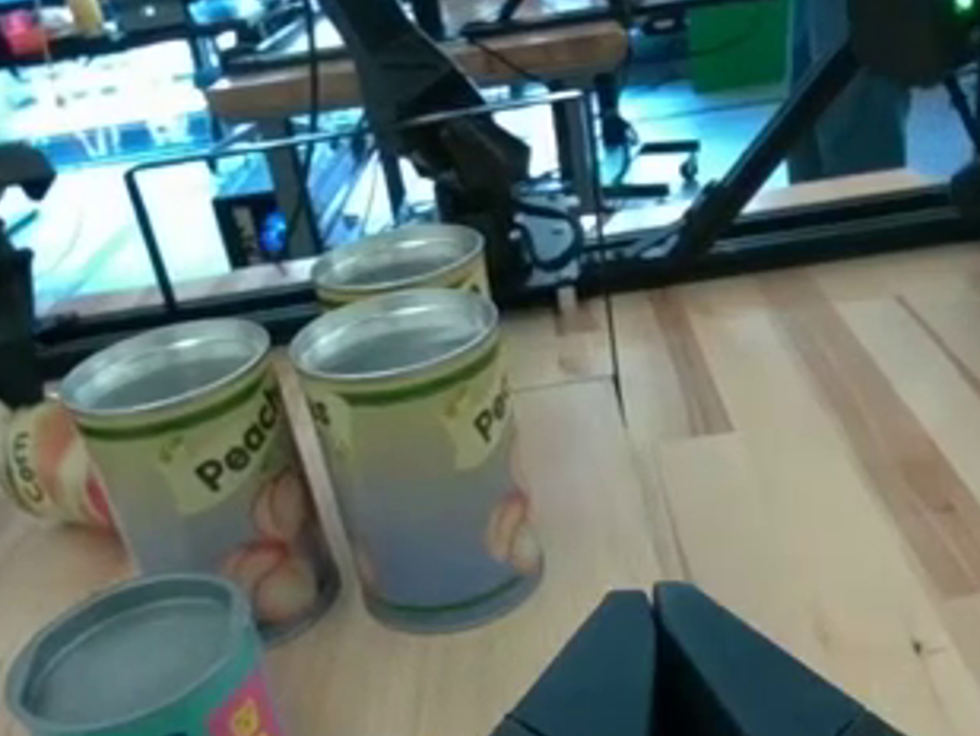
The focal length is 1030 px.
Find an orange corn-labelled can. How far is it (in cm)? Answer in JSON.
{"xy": [49, 477], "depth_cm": 51.2}
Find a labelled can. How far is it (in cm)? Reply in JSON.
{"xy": [176, 404], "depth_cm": 31.2}
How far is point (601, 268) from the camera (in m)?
0.718
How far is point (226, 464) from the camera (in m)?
0.326
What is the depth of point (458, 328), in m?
0.329
